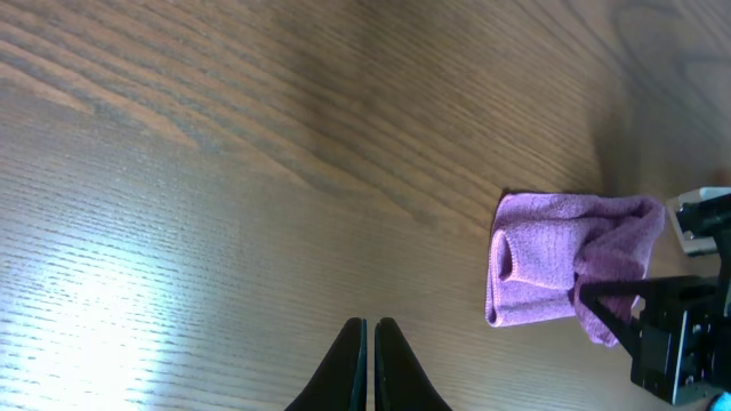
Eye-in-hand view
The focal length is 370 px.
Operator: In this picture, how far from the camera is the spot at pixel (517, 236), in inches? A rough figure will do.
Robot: 13 in
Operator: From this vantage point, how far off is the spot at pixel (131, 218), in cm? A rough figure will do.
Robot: 22 cm
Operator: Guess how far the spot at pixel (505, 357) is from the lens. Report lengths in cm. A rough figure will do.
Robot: 34 cm
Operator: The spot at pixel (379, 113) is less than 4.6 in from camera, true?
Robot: no
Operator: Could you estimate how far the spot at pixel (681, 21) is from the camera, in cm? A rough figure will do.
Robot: 38 cm
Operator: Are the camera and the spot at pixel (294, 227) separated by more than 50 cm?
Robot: no
